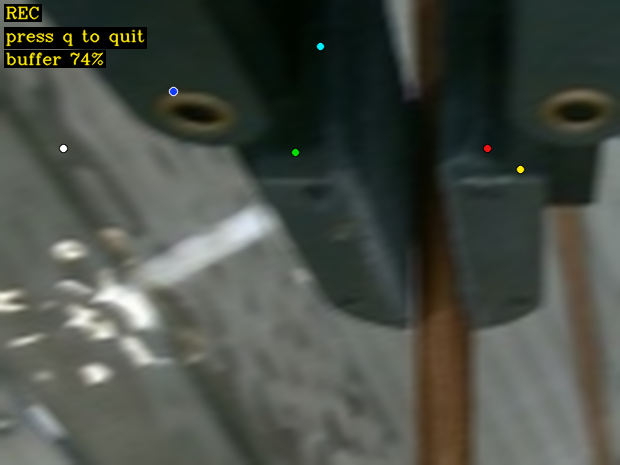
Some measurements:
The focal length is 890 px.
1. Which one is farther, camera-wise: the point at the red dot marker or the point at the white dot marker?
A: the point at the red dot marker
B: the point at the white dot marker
B
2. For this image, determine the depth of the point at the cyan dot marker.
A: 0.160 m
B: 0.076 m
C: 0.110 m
B
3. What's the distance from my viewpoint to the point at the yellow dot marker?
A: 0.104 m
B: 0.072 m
B
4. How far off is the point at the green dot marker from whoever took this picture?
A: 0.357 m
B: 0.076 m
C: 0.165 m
B
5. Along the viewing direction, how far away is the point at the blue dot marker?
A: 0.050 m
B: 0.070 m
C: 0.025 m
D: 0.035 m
B
